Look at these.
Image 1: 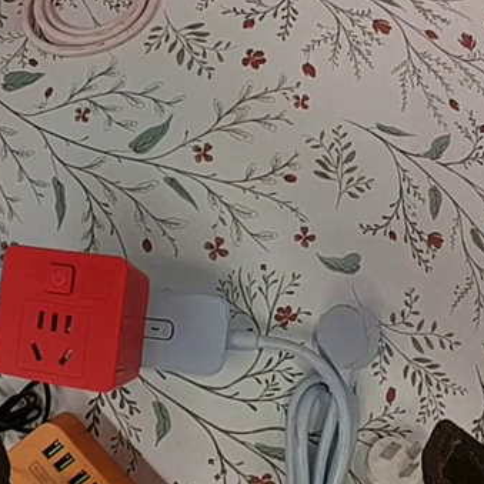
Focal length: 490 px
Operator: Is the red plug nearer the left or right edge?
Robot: left
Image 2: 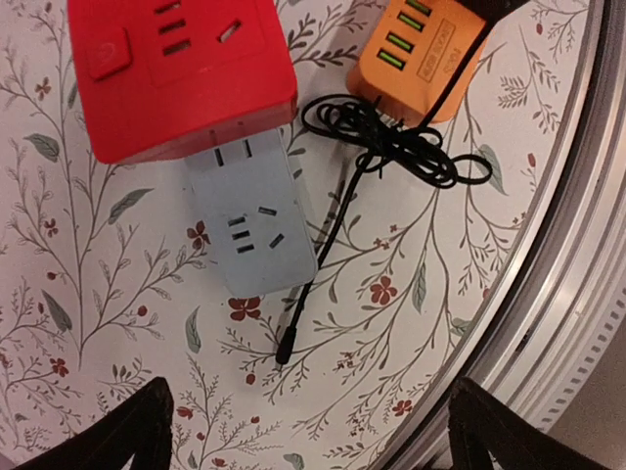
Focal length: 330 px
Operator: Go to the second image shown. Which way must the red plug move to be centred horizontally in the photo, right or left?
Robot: right
